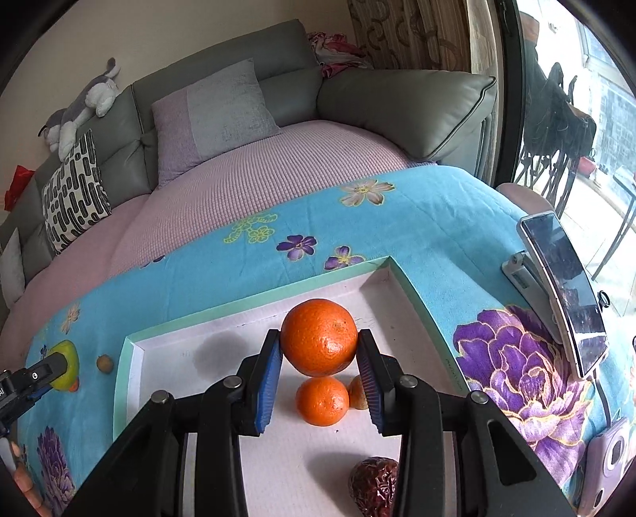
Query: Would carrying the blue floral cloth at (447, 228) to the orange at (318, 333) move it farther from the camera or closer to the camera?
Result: Closer.
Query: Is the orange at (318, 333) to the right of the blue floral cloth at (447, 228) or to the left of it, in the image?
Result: Left.
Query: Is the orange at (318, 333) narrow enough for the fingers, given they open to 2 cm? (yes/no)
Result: No.
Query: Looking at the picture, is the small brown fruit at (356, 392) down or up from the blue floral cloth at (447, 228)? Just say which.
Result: Down.
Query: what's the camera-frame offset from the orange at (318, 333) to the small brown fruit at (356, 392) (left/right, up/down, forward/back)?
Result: Right: 3 cm, down: 5 cm and forward: 4 cm.
